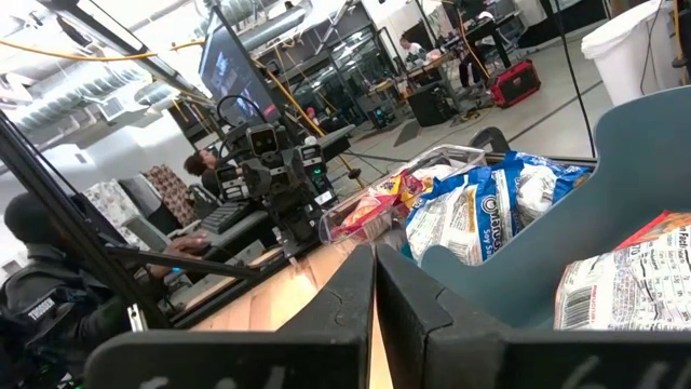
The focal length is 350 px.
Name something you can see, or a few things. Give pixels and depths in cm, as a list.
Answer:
- grey-blue bin (639, 175): 30.9 cm

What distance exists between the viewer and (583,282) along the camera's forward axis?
0.804ft

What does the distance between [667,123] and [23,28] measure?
14.861 feet

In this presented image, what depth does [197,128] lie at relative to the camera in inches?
189.33

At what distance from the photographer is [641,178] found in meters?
0.31

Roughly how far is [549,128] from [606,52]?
803mm

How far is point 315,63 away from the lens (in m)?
5.20

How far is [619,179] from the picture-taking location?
1.032 feet

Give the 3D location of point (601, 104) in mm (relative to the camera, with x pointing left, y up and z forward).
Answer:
(-2031, 725, 2727)

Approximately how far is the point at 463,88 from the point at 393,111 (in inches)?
45.44

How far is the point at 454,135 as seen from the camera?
13.094 ft

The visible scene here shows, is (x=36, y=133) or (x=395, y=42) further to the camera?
(x=395, y=42)

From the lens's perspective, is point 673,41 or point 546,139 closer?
point 673,41

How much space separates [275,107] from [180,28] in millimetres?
4140

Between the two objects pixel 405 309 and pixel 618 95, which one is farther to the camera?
pixel 618 95

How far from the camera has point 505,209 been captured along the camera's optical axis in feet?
1.06

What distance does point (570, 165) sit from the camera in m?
0.34

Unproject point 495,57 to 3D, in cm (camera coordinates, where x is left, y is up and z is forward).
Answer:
(-191.3, 175.3, 440.1)
